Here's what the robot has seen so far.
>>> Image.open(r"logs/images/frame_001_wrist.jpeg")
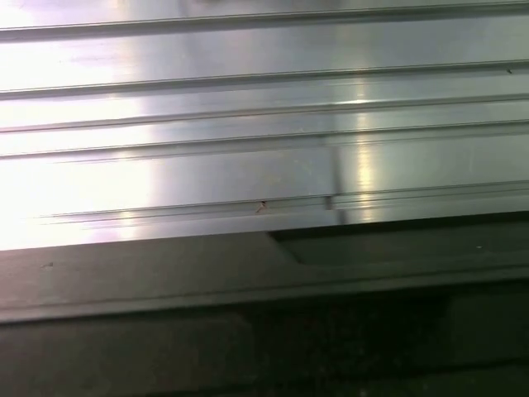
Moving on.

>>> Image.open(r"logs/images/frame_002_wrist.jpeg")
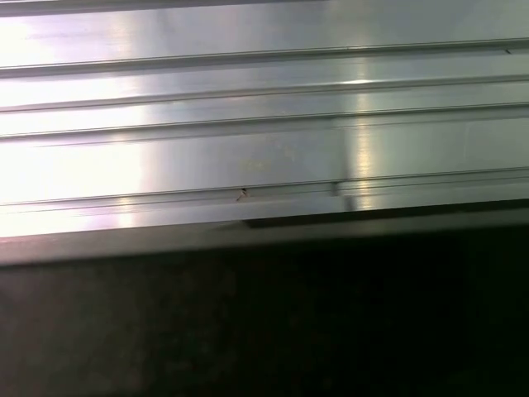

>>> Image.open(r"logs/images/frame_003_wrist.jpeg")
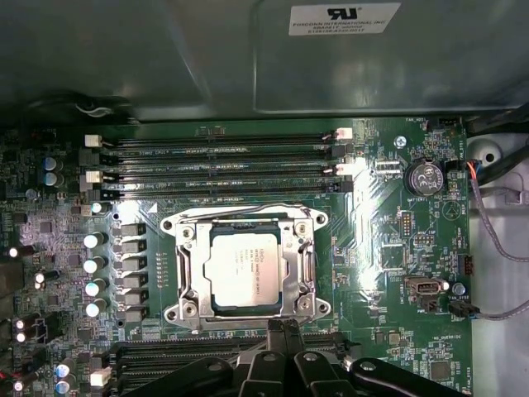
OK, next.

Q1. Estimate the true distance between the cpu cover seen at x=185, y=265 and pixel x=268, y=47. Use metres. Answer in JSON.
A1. {"result_m": 0.133}

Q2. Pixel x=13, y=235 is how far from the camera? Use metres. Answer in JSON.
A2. {"result_m": 0.198}

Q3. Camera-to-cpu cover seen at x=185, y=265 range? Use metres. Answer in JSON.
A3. {"result_m": 0.197}

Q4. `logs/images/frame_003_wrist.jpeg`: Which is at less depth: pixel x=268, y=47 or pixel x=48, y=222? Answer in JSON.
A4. {"result": "pixel x=268, y=47"}

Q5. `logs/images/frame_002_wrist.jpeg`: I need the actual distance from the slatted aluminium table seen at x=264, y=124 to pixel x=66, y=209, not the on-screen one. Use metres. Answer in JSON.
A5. {"result_m": 0.133}

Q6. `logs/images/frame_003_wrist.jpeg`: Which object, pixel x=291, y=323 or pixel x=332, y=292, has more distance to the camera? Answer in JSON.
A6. {"result": "pixel x=332, y=292"}

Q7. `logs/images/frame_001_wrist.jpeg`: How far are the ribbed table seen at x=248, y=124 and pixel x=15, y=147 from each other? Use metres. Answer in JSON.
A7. {"result_m": 0.148}

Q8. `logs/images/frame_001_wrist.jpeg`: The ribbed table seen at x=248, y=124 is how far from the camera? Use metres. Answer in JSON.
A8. {"result_m": 0.210}

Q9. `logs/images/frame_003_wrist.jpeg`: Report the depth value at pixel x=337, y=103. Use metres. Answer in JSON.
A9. {"result_m": 0.182}

